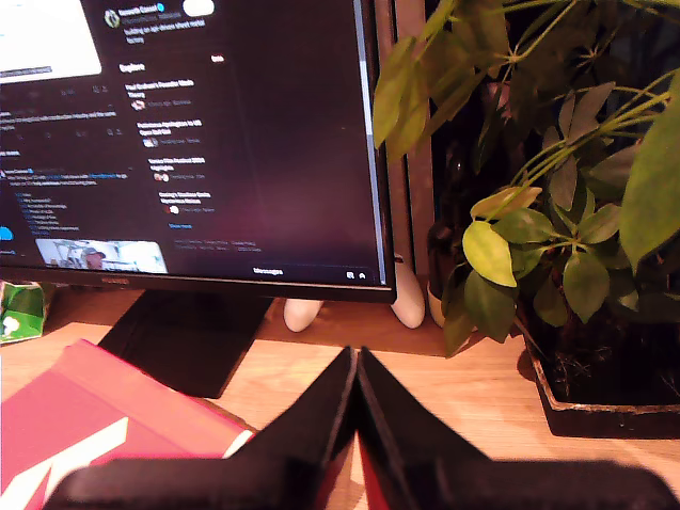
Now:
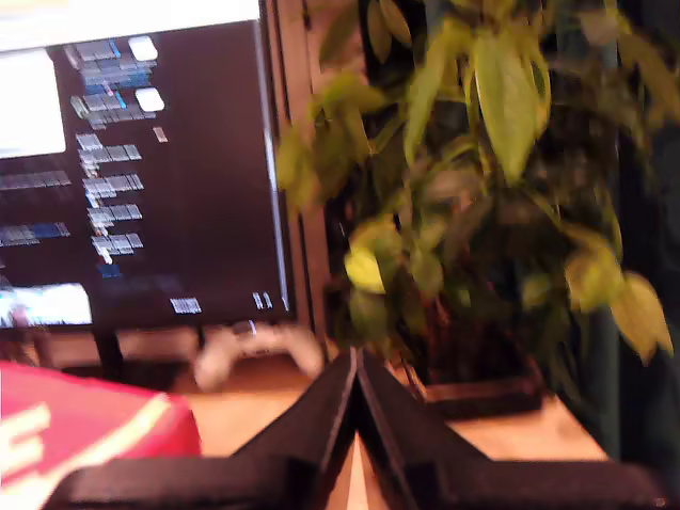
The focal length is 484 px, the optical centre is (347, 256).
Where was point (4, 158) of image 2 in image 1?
[36, 81]
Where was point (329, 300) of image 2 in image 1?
[435, 249]
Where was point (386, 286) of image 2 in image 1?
[519, 277]
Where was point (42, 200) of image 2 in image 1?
[88, 134]
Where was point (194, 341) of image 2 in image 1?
hidden
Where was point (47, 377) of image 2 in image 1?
[115, 363]
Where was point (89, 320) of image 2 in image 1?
[164, 270]
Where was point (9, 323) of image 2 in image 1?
[83, 265]
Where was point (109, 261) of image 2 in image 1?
[175, 211]
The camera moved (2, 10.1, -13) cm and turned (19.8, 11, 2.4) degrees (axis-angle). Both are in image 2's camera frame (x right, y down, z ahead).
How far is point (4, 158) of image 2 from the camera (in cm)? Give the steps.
Same point in image 1: (36, 81)
Lens distortion: small
Corrected for the turn = (36, 81) rotated by (-19.8, -11, -2.4) degrees = (-94, 259)
Shift in y = 259 − 158 = 101 px
Pixels from centre = 259 − 256 = 3 px
Depth = (focal length × move down − pixels from centre × move ahead) ÷ shift = (484 × 10.1 − 3 × (-13)) ÷ 101 = (4888.4 − (-39)) ÷ 101 = 4927.4 ÷ 101 = 48.8 cm
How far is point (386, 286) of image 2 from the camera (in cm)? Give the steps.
Same point in image 1: (519, 277)
Lens distortion: small
Corrected for the turn = (519, 277) rotated by (-19.8, -11, -2.4) degrees = (432, 443)
Shift in y = 443 − 286 = 157 px
Pixels from centre = 443 − 256 = 187 px
Depth = (focal length × move down − pixels from centre × move ahead) ÷ shift = (484 × 10.1 − 187 × (-13)) ÷ 157 = (4888.4 − (-2431)) ÷ 157 = 7319.4 ÷ 157 = 46.6 cm
